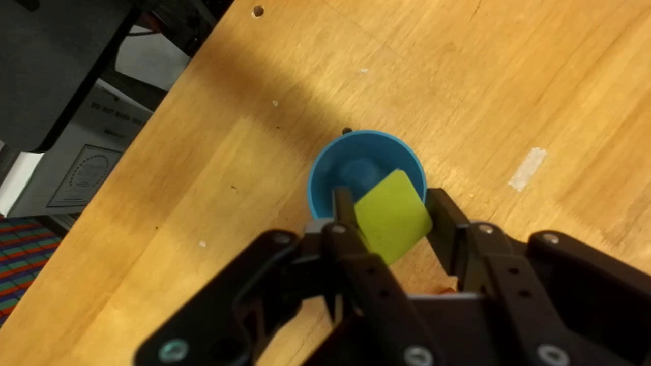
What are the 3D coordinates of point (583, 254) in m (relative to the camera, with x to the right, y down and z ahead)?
(0.078, 0.021, 0.113)

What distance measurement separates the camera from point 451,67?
317mm

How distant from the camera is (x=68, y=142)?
0.798m

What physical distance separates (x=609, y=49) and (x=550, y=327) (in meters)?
0.331

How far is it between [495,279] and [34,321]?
0.399 meters

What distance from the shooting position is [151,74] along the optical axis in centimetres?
99.6

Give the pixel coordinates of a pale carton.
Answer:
(104, 140)

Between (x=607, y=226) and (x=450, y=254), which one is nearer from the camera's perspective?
(x=450, y=254)

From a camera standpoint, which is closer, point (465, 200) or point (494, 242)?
point (494, 242)

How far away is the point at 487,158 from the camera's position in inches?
12.30

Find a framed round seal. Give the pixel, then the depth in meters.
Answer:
(88, 172), 0.911 meters

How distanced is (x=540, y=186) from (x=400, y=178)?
0.200 m

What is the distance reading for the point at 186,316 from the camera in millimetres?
86

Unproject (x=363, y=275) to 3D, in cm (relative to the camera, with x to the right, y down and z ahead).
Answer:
(0.9, 2.3, 9.5)

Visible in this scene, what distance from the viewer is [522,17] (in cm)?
31.6

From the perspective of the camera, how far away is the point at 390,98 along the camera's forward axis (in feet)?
1.048

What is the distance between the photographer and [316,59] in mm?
325

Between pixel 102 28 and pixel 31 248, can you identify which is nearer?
pixel 102 28

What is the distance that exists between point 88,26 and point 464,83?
1.092 ft
